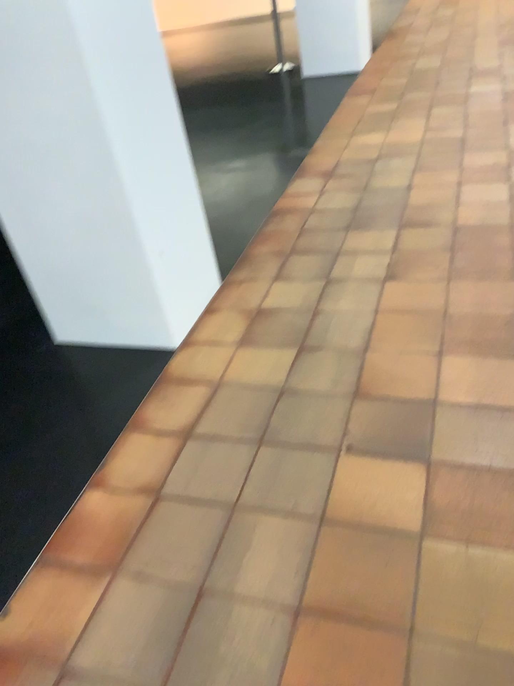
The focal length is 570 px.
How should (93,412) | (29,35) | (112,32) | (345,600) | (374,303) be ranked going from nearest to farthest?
(345,600), (29,35), (112,32), (93,412), (374,303)

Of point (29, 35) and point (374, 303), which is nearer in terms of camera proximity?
point (29, 35)

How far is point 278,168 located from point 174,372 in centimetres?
217

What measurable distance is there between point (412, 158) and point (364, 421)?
7.75 ft

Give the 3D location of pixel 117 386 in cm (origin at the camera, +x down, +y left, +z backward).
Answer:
(19, 52, -217)

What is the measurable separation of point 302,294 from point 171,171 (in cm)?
74

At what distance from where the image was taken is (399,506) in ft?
4.95

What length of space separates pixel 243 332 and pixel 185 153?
0.76m

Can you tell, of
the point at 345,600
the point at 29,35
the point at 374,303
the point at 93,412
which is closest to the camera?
the point at 345,600

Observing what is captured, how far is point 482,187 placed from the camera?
121 inches

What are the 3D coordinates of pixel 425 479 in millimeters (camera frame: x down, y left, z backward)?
(395, -467, -1568)

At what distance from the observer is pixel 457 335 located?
6.73 ft

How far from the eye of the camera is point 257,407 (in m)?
1.92

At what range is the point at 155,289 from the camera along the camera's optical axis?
7.05 feet

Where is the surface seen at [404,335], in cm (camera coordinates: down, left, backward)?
(0, -55, -211)

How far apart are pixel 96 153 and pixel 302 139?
2773mm

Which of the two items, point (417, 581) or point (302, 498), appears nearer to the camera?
point (417, 581)

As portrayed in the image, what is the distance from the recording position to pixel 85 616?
4.63 feet

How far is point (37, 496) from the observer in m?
1.78

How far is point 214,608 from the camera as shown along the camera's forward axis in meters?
1.37

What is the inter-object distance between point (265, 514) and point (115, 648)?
487 mm

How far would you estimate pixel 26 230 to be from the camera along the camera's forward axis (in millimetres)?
2158

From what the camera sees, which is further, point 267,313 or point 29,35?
point 267,313
